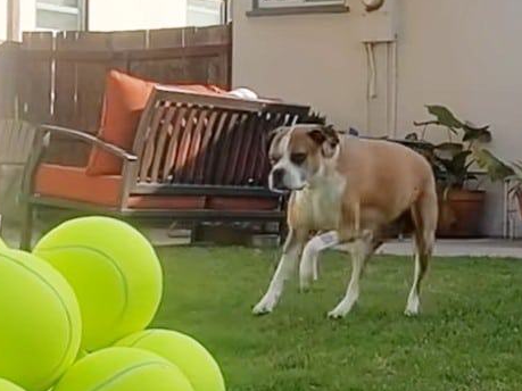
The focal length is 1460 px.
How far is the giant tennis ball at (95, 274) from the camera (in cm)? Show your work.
Endpoints: (75, 218), (133, 333)
True size ≈ 28.3 cm
Apparent size = √((133 - 75)² + (333 - 218)²) = 129 px
Depth = focal length · true size / apparent size = 1460 · 28.3 / 129 = 320.3 cm
